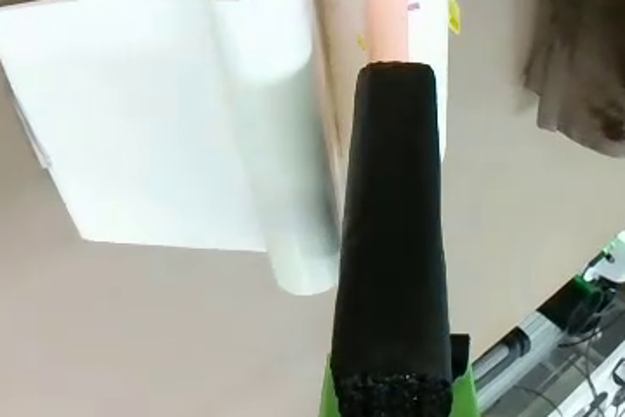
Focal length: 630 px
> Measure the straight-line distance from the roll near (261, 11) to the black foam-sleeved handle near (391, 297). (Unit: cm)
7.8 centimeters or so.
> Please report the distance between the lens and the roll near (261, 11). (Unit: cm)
Its depth is about 14.3 centimeters.
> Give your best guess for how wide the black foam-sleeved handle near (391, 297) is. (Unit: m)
It's about 0.018 meters across.
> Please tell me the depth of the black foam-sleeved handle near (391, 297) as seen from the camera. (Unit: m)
Roughly 0.106 meters.
